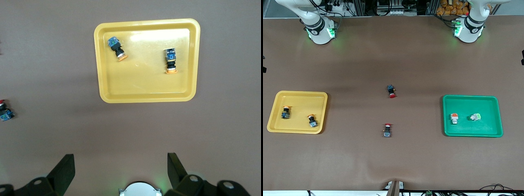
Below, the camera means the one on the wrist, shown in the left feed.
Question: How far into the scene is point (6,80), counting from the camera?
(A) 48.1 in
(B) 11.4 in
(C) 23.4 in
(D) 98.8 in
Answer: (C)

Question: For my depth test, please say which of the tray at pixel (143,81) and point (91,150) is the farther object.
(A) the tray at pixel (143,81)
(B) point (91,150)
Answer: (B)

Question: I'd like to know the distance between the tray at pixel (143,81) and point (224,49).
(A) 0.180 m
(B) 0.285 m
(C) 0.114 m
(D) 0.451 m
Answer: (B)

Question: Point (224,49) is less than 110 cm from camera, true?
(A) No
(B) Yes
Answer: (B)

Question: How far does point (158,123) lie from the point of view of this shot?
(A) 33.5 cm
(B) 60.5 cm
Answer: (B)

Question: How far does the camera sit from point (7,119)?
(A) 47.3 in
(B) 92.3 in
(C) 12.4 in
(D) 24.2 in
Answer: (D)

